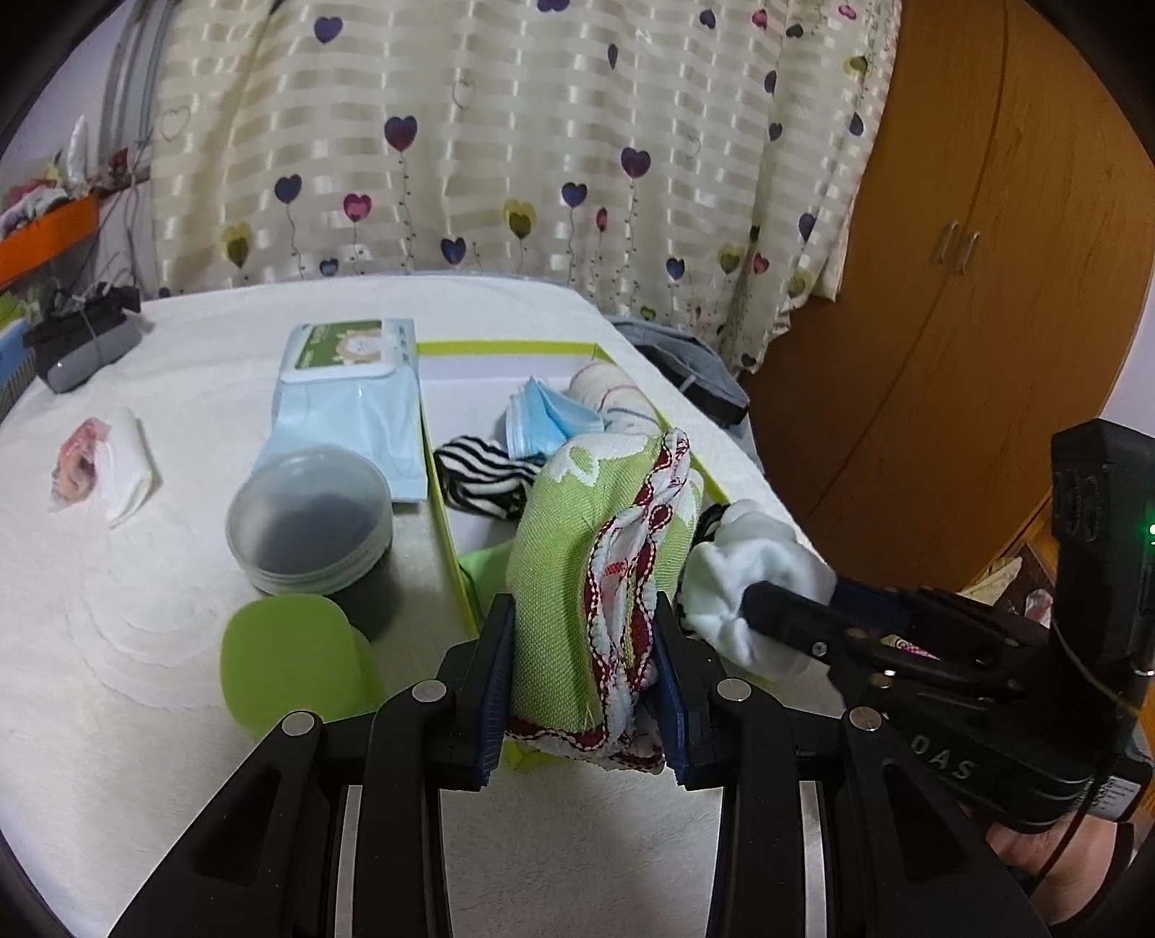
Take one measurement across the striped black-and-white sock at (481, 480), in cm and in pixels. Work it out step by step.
Actual size ≈ 4.0 cm
Endpoints: (472, 513), (493, 442)
Apparent size = √((493 − 472)² + (513 − 442)²) = 74 px
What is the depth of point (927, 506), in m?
0.69
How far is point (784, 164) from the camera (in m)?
0.66
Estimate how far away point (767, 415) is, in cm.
104.7
